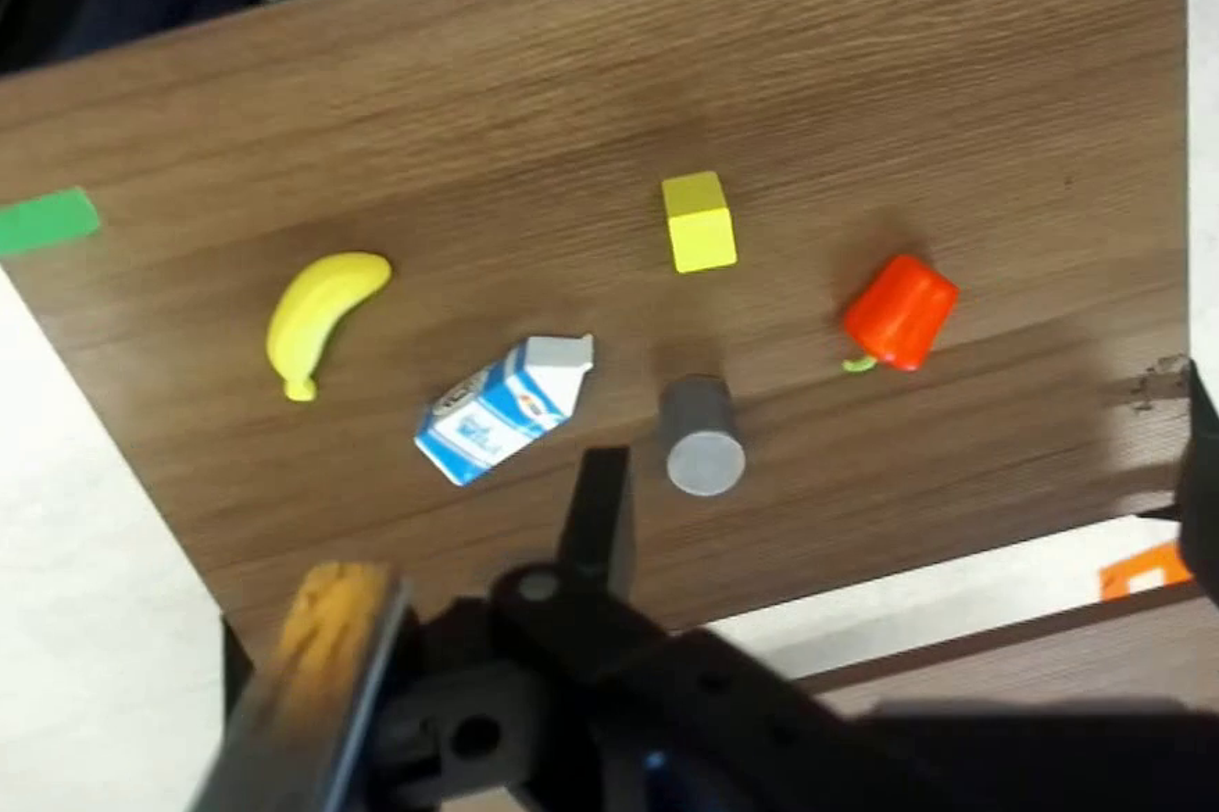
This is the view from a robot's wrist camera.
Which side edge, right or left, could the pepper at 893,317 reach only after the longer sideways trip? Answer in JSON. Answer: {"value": "left"}
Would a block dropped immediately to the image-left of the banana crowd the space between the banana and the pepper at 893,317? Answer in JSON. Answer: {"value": "no"}
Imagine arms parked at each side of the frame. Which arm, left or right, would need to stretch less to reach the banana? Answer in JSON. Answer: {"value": "left"}
